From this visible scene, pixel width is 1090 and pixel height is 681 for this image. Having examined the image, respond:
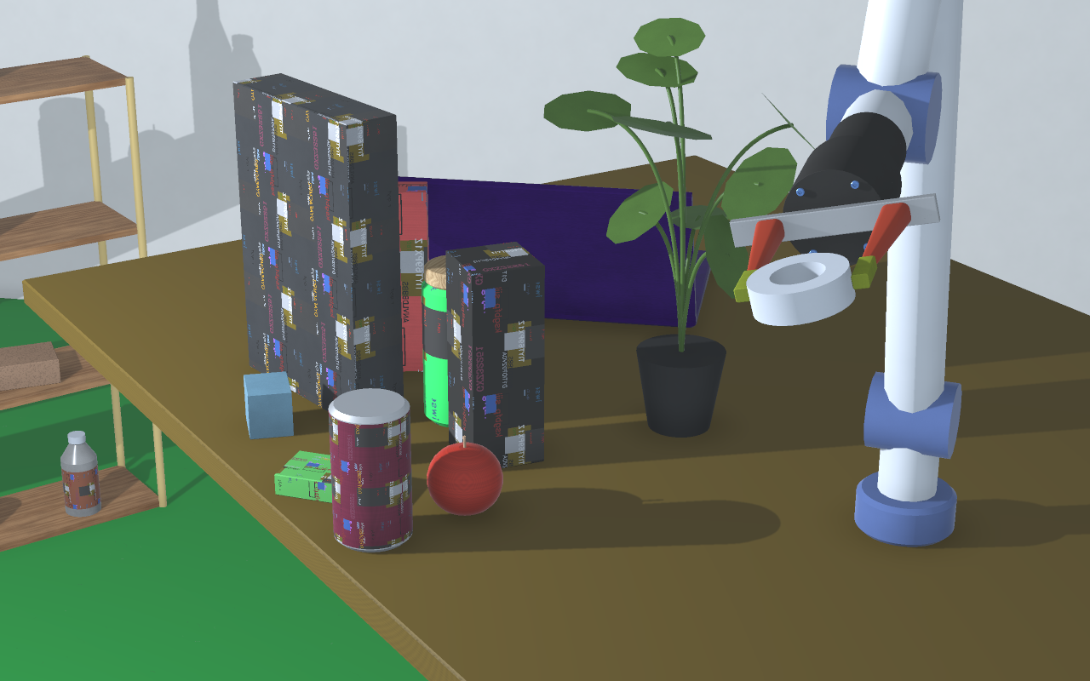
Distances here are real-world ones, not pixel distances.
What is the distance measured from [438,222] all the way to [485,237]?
0.05 meters

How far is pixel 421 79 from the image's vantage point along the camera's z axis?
4074 mm

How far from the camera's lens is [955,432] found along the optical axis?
1589mm

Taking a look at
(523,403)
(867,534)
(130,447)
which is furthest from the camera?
(130,447)

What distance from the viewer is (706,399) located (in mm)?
1776

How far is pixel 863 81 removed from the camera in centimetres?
132.4

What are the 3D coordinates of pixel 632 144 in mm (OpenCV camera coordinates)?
(184, -414, 4051)

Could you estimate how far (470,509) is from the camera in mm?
1618

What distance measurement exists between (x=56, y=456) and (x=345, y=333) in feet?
6.64

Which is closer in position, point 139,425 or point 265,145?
point 265,145

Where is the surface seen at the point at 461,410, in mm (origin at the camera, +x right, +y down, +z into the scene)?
(-75, 63, 1726)

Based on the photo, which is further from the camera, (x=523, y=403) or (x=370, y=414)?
(x=523, y=403)

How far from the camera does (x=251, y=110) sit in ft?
5.96

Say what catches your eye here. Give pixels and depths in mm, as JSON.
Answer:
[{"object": "box", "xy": [319, 237], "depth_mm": 1774}]

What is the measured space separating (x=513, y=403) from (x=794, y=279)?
2.101 ft

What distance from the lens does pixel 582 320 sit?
2063 mm

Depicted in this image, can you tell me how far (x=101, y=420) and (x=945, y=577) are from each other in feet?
8.39

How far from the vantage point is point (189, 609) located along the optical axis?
3116mm
